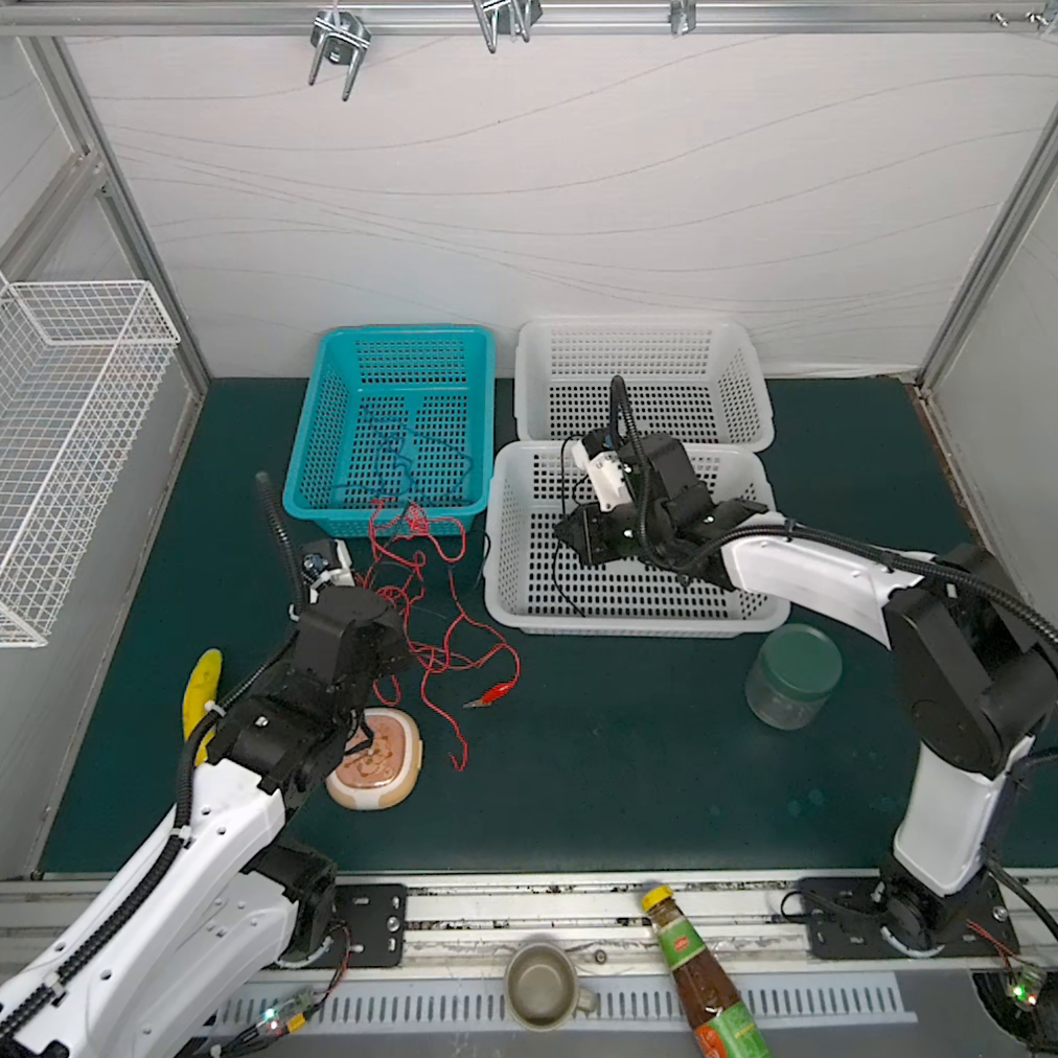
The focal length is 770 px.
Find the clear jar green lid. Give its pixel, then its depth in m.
(794, 675), 0.815 m
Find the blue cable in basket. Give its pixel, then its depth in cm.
(420, 461), 113.4 cm
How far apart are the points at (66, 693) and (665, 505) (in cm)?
73.9
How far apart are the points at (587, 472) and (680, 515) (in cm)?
15.2
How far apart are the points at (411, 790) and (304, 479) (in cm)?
41.8
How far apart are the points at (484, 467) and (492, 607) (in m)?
0.20
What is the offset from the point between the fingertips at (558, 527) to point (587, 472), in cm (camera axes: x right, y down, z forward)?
3.0, -6.9, -6.9
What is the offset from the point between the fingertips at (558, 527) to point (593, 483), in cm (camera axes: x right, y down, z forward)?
3.7, -5.7, -7.8
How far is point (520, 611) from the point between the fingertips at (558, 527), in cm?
12.5
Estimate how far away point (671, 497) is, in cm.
73.7
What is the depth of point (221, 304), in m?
1.17
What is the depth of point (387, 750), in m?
0.84
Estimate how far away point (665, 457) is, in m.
0.73
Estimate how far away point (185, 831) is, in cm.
49.9
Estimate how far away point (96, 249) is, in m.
0.98
